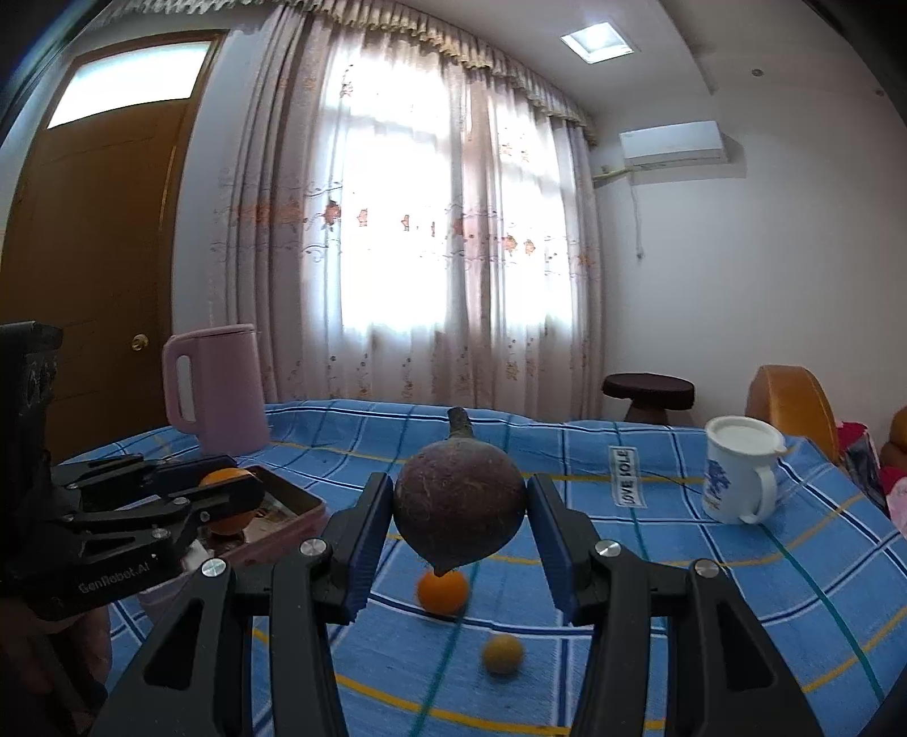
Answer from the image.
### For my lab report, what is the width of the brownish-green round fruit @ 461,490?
Roughly 1.7 inches

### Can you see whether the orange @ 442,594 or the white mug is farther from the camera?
The white mug

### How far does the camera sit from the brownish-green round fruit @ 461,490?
Roughly 4.1 inches

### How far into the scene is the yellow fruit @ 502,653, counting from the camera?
Roughly 6.4 inches

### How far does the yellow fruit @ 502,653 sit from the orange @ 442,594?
Roughly 2.5 inches

